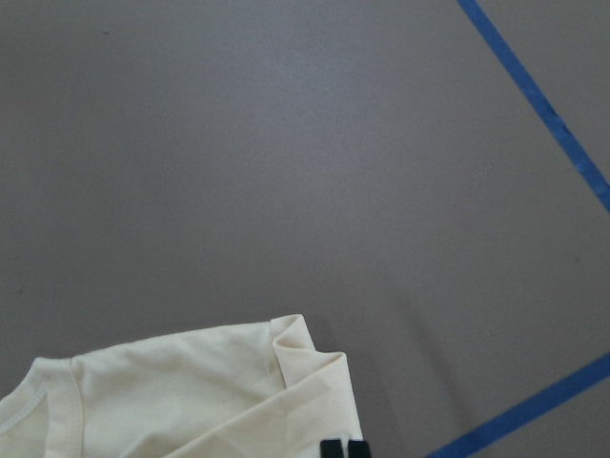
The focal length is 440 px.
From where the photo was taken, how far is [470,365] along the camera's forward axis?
23.4 centimetres

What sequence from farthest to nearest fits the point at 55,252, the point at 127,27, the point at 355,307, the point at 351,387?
the point at 127,27 > the point at 55,252 > the point at 355,307 > the point at 351,387

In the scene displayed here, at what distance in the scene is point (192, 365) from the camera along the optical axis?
242mm

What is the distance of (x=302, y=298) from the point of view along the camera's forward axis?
24.9 centimetres

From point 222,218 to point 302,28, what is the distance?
0.136 metres

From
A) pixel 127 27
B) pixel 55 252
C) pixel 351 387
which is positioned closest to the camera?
pixel 351 387

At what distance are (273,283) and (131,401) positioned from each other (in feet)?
0.328

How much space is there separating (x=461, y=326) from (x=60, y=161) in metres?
0.263

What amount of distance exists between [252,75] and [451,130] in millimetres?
129

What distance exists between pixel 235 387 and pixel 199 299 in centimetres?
5.3

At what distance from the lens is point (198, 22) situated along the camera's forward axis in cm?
29.5

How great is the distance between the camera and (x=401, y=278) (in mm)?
247

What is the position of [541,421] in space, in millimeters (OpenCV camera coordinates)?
(121, 99, 225)

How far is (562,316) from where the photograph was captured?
0.773ft

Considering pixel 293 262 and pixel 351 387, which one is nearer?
pixel 351 387

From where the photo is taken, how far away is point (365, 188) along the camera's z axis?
0.260m

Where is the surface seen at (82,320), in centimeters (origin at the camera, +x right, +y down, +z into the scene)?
(-13.0, 5.4, 25.6)

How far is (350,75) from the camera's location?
10.91 inches

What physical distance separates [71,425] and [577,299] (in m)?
0.283

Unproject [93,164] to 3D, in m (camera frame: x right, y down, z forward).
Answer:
(-0.134, -0.040, 0.278)

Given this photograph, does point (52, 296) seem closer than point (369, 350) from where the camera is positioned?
No

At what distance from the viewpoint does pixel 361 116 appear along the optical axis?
0.270m
